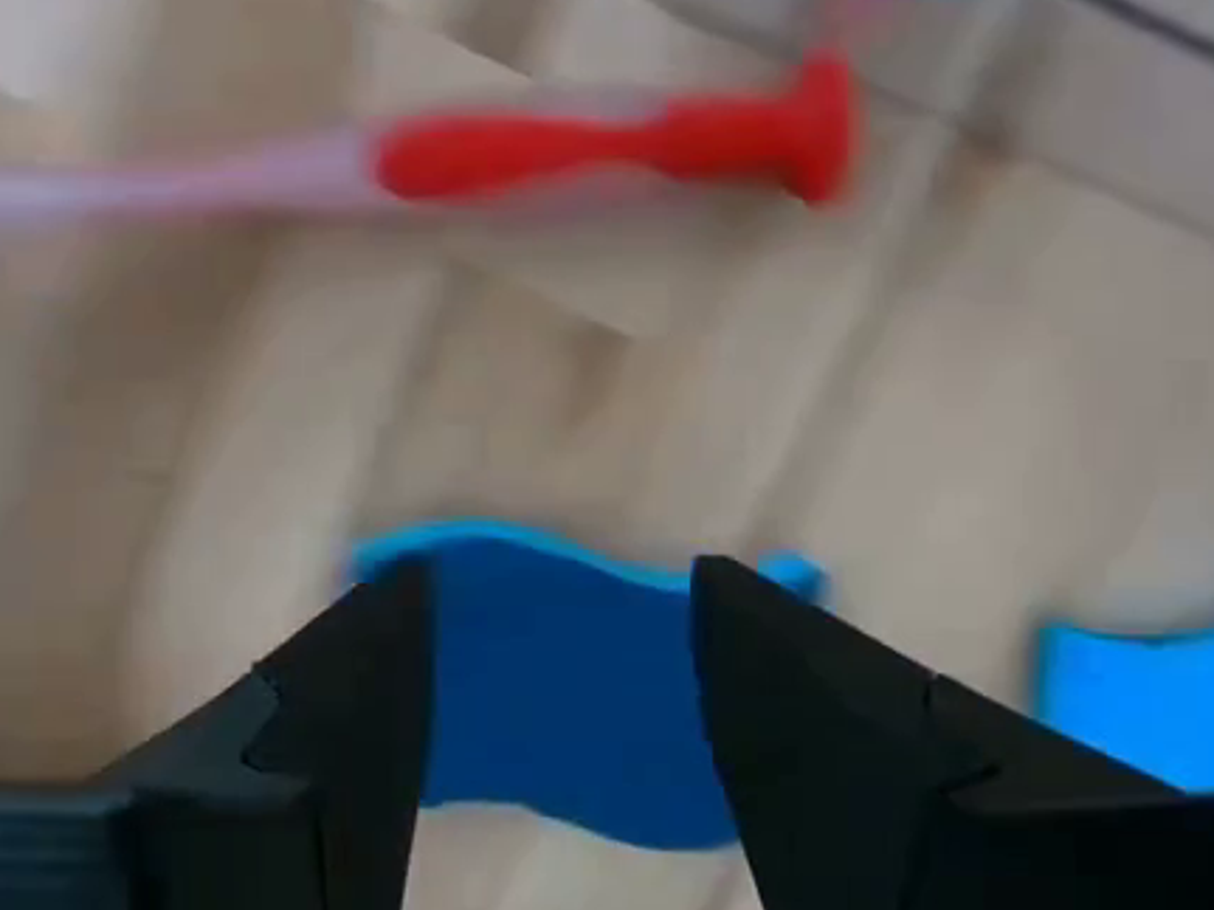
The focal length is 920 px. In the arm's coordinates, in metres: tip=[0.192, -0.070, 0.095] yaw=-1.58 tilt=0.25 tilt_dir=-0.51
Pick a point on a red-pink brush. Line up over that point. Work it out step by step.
Red-pink brush: pixel (429, 161)
Going straight down, the gripper lands at: (486, 474)
Offset right in the picture ~ -0.013 m
Offset up in the picture ~ 0.066 m
Picture right, in the arm's axes = (cos(yaw), sin(yaw)) = (cos(-1.58), sin(-1.58)) = (-0.009, -1.000)
Picture up, in the arm's axes = (-sin(yaw), cos(yaw)) = (1.000, -0.009)
Move = offset right * picture right + offset up * picture up = -0.013 * (-0.009, -1.000) + 0.066 * (1.000, -0.009) = (0.066, 0.012) m
Target = tip + move = (0.192, -0.070) + (0.066, 0.012) = (0.258, -0.058) m
Distance to move = sqrt(0.066**2 + 0.012**2) = 0.067 m
Lined up before moving (within 0.02 m)? 0.067 >= 0.02, so no
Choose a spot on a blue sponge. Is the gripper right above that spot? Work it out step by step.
Blue sponge: pixel (556, 691)
Going straight down, the gripper lands at: (486, 474)
Offset right in the picture ~ 0.015 m
Offset up in the picture ~ -0.051 m
Picture right, in the arm's axes = (cos(yaw), sin(yaw)) = (cos(-1.58), sin(-1.58)) = (-0.009, -1.000)
Picture up, in the arm's axes = (-sin(yaw), cos(yaw)) = (1.000, -0.009)
Move = offset right * picture right + offset up * picture up = 0.015 * (-0.009, -1.000) + (-0.051) * (1.000, -0.009) = (-0.051, -0.015) m
Target = tip + move = (0.192, -0.070) + (-0.051, -0.015) = (0.141, -0.085) m
Distance to move = sqrt((-0.051)**2 + (-0.015)**2) = 0.053 m
Lined up (within 0.02 m)? 0.053 >= 0.02, so no
